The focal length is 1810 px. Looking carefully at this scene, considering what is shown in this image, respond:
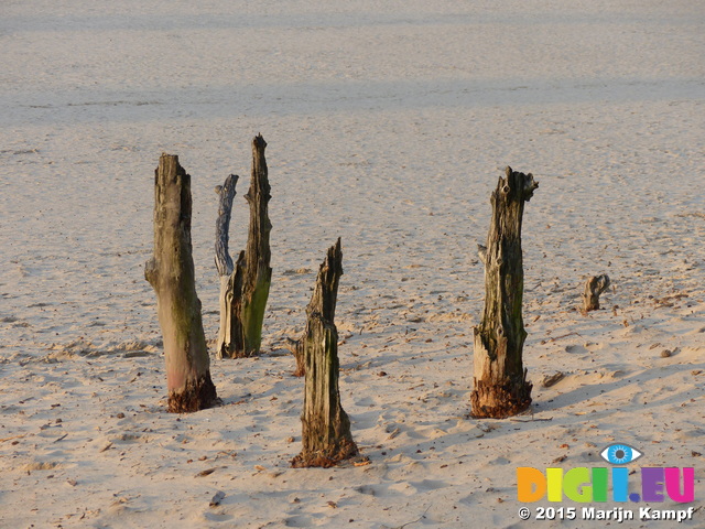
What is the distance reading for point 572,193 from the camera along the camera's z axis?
2820 centimetres

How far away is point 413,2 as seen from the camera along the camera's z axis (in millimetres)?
72687

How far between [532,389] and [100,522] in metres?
4.16

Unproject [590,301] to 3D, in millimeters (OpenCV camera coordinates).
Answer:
(2119, 328, 16109)

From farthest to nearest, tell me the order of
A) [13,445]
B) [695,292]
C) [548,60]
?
[548,60], [695,292], [13,445]

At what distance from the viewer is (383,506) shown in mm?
9070

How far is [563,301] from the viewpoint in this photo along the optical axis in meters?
17.5

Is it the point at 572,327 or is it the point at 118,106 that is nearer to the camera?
the point at 572,327

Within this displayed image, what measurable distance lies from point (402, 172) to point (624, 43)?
93.4ft

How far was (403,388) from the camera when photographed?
13.1 meters

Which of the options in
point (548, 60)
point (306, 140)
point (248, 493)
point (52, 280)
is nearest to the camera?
point (248, 493)

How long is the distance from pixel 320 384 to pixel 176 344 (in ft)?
8.89

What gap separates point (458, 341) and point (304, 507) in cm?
652

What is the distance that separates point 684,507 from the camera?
841 centimetres

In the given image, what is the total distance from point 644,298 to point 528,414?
5893mm

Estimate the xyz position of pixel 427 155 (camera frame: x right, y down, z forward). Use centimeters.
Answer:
(143, -206, 3434)

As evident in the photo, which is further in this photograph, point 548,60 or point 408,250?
point 548,60

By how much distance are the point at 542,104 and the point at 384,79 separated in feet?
23.8

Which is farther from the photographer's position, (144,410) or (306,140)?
(306,140)

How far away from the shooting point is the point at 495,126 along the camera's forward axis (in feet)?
128

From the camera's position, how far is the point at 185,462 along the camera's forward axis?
10773mm

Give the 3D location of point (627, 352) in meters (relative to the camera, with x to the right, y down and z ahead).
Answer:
(2.03, 0.65, 13.41)

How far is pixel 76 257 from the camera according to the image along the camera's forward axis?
2234 centimetres
